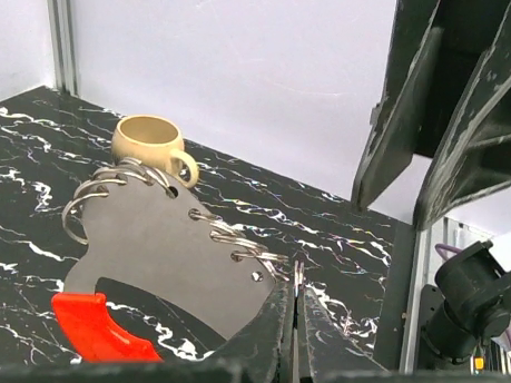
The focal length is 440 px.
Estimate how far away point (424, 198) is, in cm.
14.7
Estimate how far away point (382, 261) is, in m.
0.67
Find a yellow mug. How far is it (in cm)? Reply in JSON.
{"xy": [153, 133], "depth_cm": 64.9}
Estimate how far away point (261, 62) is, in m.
0.72
